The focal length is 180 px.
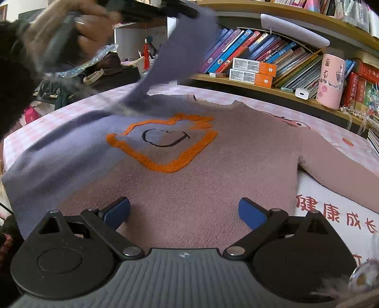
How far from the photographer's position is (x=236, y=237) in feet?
0.41

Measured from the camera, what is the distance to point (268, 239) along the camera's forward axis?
0.06 meters

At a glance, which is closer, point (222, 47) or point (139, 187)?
point (139, 187)

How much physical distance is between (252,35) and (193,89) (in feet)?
0.96

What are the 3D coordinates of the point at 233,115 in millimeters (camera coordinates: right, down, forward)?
(97, -84, 331)

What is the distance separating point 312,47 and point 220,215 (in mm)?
596

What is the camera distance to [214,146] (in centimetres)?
23.8

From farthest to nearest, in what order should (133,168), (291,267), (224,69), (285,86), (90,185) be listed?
(224,69) > (285,86) > (133,168) > (90,185) > (291,267)

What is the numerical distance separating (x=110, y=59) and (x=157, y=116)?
0.50 m

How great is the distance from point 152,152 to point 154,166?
30 mm

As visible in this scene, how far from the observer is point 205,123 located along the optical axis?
0.994ft

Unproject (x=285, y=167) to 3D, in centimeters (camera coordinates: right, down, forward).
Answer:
(12.3, 1.2, 19.1)

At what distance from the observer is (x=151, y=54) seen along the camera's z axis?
0.81 metres

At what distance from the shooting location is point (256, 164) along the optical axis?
0.659 feet

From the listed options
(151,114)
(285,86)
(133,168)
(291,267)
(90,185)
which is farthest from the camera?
(285,86)

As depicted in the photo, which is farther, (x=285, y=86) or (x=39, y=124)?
(x=285, y=86)

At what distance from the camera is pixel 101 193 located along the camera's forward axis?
15.7 cm

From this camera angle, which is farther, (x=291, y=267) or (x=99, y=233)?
(x=99, y=233)

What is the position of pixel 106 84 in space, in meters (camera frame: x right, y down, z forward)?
(-0.307, -0.288, 0.604)

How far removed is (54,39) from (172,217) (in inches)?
7.52

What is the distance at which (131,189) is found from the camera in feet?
0.55

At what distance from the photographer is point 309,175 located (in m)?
0.20

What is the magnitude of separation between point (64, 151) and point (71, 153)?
0.02 meters
